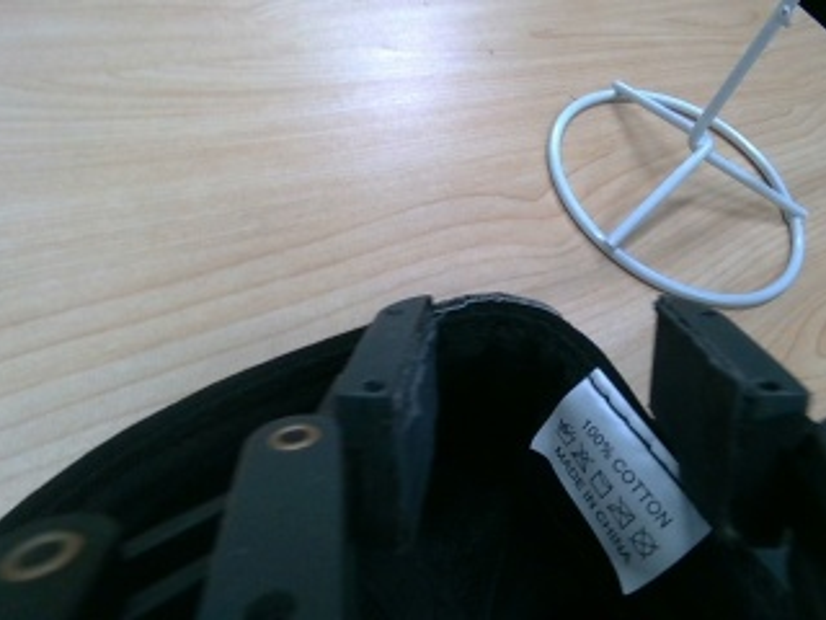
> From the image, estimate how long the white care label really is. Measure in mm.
34mm.
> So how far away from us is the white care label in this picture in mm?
95mm.
